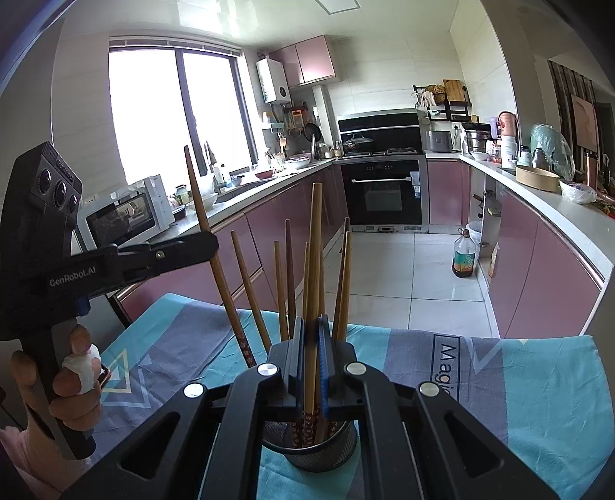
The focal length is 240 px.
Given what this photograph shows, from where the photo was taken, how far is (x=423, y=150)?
1.880 meters

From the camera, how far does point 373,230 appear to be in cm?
220.5

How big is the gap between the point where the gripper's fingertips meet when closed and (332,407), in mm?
66

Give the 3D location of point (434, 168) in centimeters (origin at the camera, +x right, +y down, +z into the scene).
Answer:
(103.6, -81.3, 163.8)

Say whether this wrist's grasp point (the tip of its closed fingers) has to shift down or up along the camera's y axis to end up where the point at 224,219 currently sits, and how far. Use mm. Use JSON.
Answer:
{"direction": "up", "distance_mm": 230}

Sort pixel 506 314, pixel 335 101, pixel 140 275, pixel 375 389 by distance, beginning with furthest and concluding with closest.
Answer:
pixel 335 101 > pixel 506 314 > pixel 140 275 > pixel 375 389

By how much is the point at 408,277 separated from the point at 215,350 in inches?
56.06

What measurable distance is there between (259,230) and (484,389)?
1.089 m

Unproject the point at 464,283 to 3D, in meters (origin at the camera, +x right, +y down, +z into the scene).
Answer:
(0.997, 0.109, 1.282)

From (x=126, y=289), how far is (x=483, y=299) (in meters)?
1.660

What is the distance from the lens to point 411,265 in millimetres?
1610

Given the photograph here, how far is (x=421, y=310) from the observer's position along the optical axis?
120.8 cm

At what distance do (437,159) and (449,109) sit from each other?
2.349 ft

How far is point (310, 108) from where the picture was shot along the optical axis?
2.194m

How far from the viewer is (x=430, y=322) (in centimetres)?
111.0

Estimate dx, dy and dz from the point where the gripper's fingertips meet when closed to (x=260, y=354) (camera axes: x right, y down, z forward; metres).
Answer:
(-0.068, 0.083, 0.175)

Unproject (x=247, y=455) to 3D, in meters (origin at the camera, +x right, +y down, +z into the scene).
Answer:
(-0.015, 0.045, 0.041)

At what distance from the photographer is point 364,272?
165.4 cm

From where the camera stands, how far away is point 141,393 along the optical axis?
252 mm

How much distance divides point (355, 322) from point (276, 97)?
2.072 meters

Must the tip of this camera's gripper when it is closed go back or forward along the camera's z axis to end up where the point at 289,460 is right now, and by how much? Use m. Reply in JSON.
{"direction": "forward", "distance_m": 0.037}

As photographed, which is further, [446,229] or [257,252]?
[446,229]

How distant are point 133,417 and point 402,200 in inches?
85.79

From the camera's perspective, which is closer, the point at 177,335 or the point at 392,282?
the point at 177,335

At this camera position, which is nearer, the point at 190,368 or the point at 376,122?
the point at 190,368

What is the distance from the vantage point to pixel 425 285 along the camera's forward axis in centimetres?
137.2

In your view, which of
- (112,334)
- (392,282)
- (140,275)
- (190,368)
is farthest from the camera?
(392,282)
